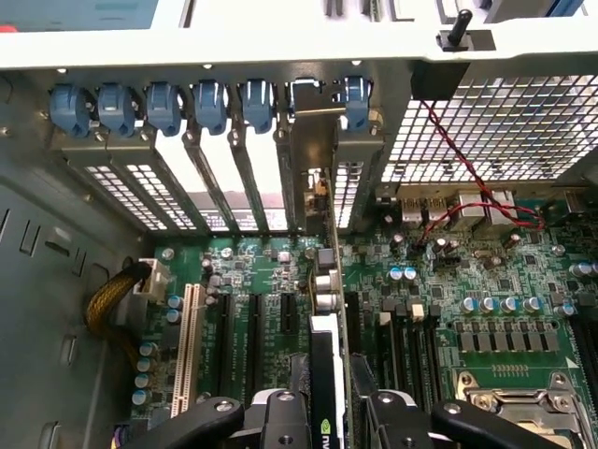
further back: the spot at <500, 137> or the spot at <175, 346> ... spot at <175, 346>
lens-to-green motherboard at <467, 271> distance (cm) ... 24.8
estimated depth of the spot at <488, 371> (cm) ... 22.3
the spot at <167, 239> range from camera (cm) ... 26.2
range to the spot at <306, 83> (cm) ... 15.2
